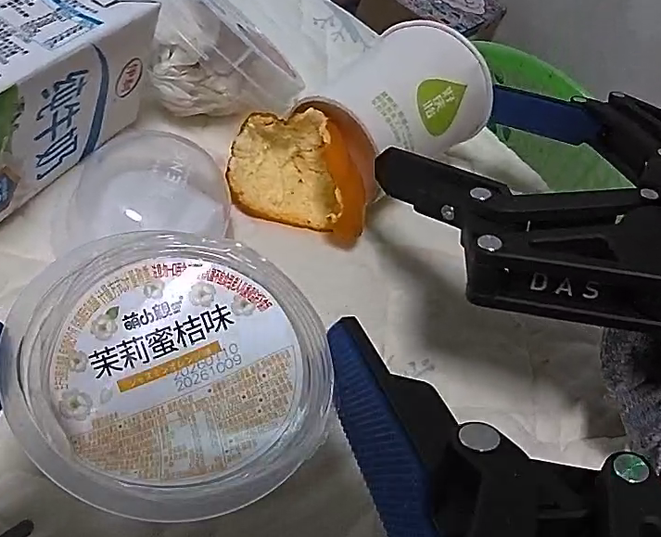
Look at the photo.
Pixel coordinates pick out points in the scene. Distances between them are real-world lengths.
Measured point to point, the point at 494,34 and the point at 129,530 are 1163 mm apart.
Relative to the camera, the point at 494,34 sits at a depth of 1090 mm.
The direct distance between the point at 510,245 and the point at 336,488 works out to 93 mm.
Between the point at 393,127 and the point at 422,150, the distance is 19 mm.
Comparing the point at 510,245 and the point at 393,127, the smaller distance from the camera belongs to the point at 510,245.
From the lens, the point at 422,150 is about 232 mm away.
When the point at 336,488 and the point at 129,530 are compared by camera distance, the farther is the point at 336,488.
